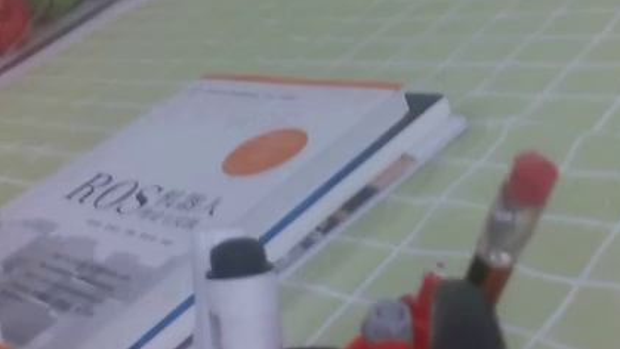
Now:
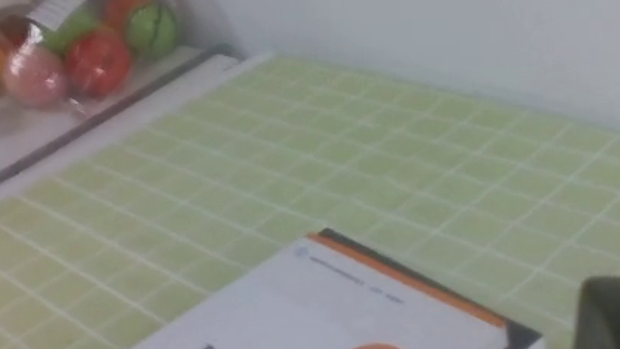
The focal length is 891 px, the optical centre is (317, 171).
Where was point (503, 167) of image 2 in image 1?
[405, 2]
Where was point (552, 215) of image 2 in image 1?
[454, 22]
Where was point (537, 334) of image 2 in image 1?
[438, 96]
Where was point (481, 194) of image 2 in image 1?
[383, 25]
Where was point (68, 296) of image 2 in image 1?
out of view
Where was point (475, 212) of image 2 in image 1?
[378, 38]
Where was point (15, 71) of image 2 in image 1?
out of view
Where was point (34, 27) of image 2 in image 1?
out of view
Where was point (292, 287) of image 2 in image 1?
[186, 114]
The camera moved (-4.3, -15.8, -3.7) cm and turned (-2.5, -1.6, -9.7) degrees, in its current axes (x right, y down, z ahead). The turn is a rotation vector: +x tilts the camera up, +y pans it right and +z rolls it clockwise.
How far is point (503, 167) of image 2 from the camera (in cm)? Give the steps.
In image 1: (405, 2)
Lens distortion: small
With the camera's turn undone = (405, 2) rotated by (2.5, 1.6, 9.7) degrees = (462, -19)
Shift in y = -19 - 167 = -186 px
Pixels from centre = -19 - 171 = -190 px
Depth = (focal length * move down - pixels from centre * move ahead) / shift = (891 * (-15.8) - (-190) * (-3.7)) / (-186) = (-14077.8 - 703) / (-186) = -14780.8 / (-186) = 79.5 cm
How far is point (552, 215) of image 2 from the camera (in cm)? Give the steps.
In image 1: (454, 22)
Lens distortion: small
With the camera's turn undone = (454, 22) rotated by (2.5, 1.6, 9.7) degrees = (507, 9)
Shift in y = 9 - 215 = -206 px
Pixels from centre = 9 - 171 = -162 px
Depth = (focal length * move down - pixels from centre * move ahead) / shift = (891 * (-15.8) - (-162) * (-3.7)) / (-206) = (-14077.8 - 599.4) / (-206) = -14677.2 / (-206) = 71.2 cm
